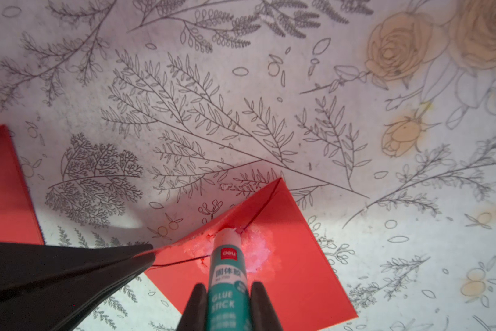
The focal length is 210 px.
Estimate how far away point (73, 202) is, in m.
0.13
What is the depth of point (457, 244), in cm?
13.6
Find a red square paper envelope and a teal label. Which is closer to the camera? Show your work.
Red square paper envelope: at (286, 262), depth: about 13.9 cm
Teal label: at (227, 314), depth: about 6.8 cm
Depths: 6.8 < 13.9
Closer: teal label
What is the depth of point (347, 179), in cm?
12.5
